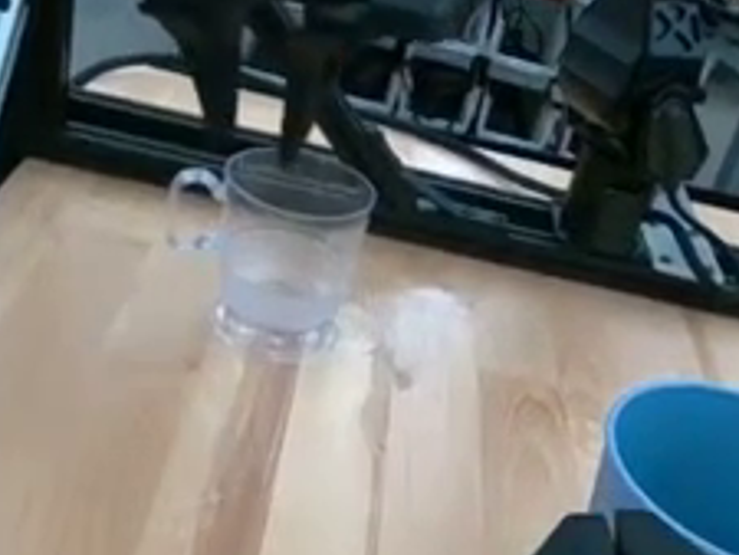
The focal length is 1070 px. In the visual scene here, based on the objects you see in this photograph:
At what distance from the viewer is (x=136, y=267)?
0.588 m

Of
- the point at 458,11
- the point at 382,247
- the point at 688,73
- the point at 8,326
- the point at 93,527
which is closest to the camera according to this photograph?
the point at 93,527

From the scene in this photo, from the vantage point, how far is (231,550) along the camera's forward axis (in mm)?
419

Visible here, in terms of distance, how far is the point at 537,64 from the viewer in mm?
2332

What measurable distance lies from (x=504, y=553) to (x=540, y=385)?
0.456ft

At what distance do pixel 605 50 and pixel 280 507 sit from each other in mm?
336

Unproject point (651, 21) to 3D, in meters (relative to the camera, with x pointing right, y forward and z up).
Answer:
(0.161, 0.601, 0.144)

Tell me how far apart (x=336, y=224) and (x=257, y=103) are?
0.986 feet

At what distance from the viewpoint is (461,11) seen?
473mm

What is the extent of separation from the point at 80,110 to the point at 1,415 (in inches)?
11.23

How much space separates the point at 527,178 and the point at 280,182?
0.258 metres

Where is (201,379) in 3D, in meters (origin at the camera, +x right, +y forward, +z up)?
(-0.077, 0.513, -0.049)

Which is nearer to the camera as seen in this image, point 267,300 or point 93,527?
point 93,527

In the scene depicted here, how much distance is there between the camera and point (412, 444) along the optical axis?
0.500 m

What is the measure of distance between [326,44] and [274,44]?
0.030 metres

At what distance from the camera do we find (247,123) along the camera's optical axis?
756 millimetres

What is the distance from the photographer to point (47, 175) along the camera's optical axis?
65.5cm

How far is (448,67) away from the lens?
234.7 centimetres

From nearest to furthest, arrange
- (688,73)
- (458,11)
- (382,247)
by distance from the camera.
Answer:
(458,11), (688,73), (382,247)

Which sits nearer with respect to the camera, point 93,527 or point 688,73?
point 93,527

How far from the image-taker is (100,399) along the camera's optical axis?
0.485 metres

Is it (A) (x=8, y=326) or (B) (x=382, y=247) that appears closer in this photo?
(A) (x=8, y=326)

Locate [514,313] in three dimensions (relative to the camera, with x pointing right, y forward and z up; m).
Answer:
(0.087, 0.628, -0.022)
